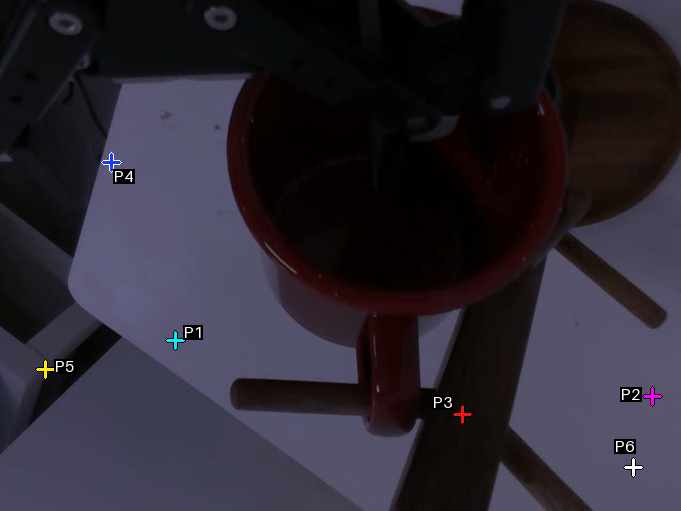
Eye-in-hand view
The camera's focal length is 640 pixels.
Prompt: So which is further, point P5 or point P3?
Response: Point P5.

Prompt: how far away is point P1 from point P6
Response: ~47.5 cm.

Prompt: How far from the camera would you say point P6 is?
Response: ~54.9 cm.

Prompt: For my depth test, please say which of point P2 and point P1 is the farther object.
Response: Point P1.

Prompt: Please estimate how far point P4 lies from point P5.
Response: ~77.2 cm.

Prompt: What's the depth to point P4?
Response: ~60.7 cm.

